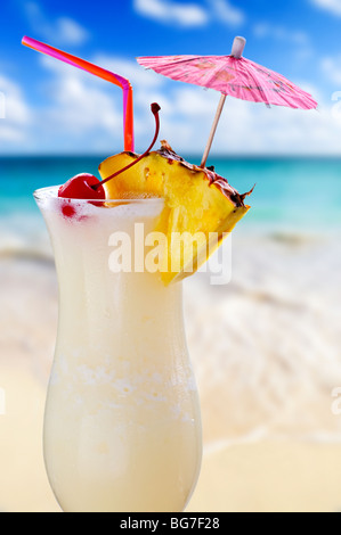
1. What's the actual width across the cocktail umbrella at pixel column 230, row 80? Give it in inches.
I'd estimate 3.5 inches.
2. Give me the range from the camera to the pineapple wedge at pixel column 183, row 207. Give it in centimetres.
46.6 centimetres.
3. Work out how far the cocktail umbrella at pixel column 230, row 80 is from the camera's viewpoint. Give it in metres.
The camera is 0.462 metres from the cocktail umbrella at pixel column 230, row 80.
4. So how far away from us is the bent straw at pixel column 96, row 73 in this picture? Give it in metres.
About 0.494 metres from the camera.
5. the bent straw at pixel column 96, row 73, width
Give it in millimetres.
I'd estimate 5 millimetres.
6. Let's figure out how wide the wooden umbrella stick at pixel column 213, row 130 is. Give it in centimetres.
Roughly 0.2 centimetres.
